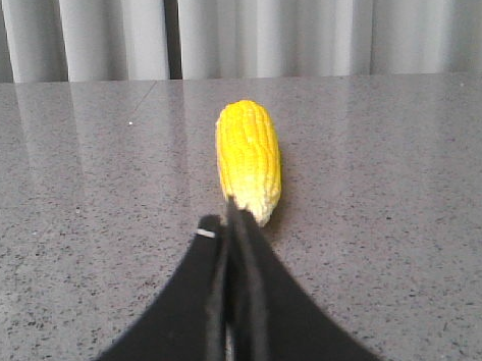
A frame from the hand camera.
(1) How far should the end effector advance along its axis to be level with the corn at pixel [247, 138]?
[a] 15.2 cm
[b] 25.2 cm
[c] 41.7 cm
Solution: [b]
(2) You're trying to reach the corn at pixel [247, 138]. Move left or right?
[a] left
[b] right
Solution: [b]
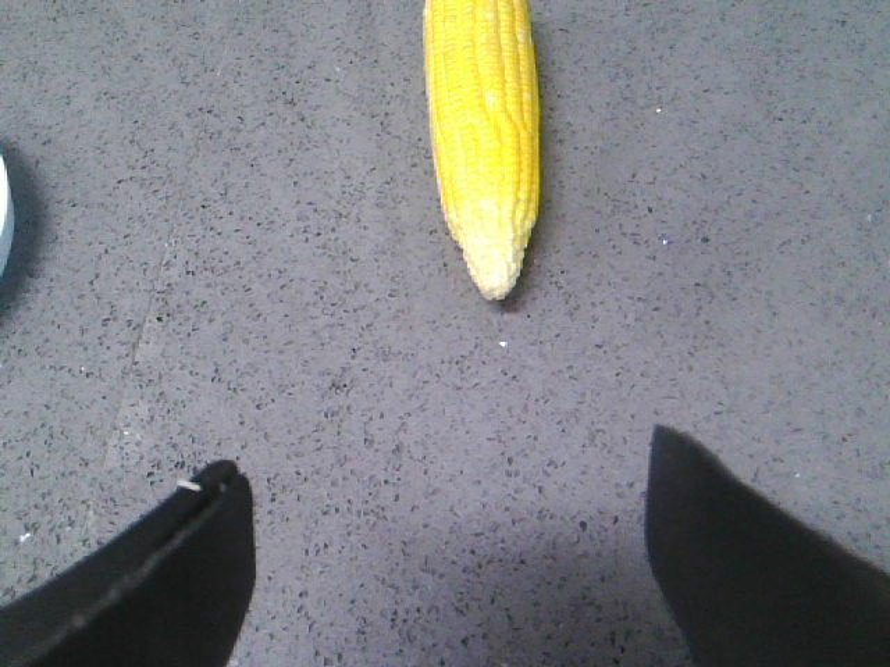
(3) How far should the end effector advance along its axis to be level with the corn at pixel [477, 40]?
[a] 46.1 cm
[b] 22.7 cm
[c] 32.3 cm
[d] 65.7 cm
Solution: [b]
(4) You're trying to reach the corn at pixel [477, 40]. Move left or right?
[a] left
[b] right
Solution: [b]
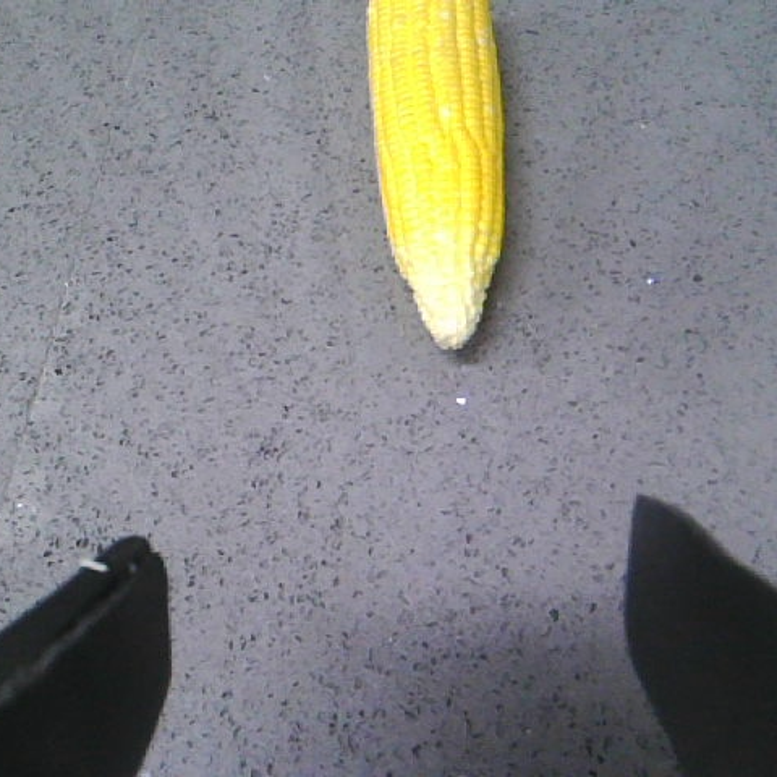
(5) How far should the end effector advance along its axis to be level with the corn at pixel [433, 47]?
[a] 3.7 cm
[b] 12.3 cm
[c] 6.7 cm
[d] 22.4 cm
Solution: [d]
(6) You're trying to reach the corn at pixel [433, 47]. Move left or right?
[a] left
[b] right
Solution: [b]
